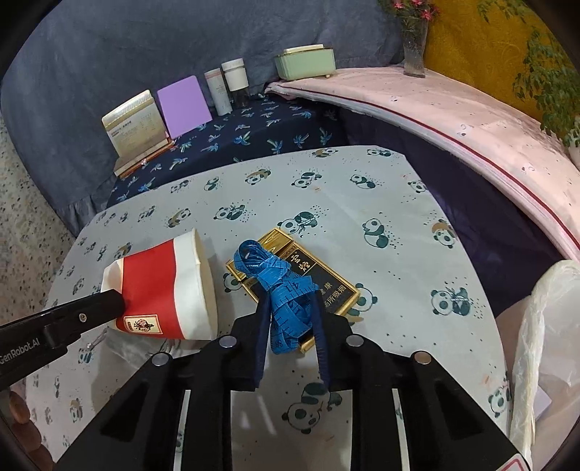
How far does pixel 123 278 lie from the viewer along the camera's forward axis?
0.128 meters

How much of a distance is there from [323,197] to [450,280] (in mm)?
145

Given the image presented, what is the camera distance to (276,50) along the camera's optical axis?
1.991 feet

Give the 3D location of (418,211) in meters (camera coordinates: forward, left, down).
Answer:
(0.193, -0.123, -0.032)

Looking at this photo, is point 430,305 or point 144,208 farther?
point 144,208

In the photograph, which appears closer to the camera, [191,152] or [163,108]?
[191,152]

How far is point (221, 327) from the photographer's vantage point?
0.507ft

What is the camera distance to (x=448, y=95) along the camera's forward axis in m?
0.386

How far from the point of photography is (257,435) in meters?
0.098

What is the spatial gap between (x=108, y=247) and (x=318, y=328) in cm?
34.4

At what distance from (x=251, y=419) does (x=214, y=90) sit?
0.879m

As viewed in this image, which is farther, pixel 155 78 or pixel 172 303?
pixel 155 78

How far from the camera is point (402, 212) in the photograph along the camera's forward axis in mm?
195

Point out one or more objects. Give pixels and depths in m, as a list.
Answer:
- blue tape measure [283,286]: 0.118 m
- gold-and-black box [329,287]: 0.148 m

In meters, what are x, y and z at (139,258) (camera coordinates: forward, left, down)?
(0.139, 0.113, 0.011)

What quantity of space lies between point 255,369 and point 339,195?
19.3cm

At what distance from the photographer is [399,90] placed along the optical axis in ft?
1.359

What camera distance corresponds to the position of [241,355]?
0.233 ft
